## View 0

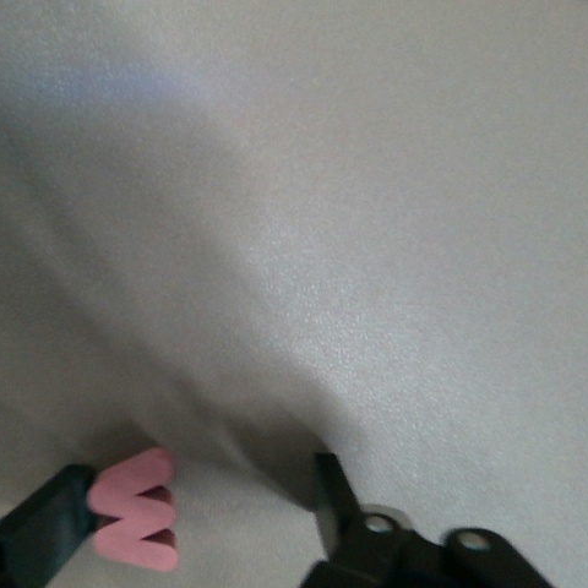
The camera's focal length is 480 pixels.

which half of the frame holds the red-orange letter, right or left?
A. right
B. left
B
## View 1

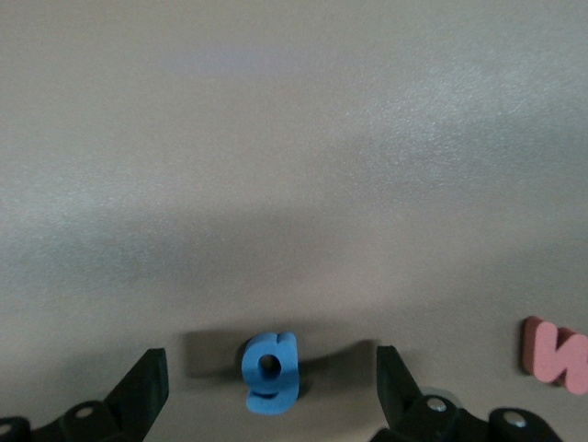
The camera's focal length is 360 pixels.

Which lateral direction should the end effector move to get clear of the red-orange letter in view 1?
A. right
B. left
B
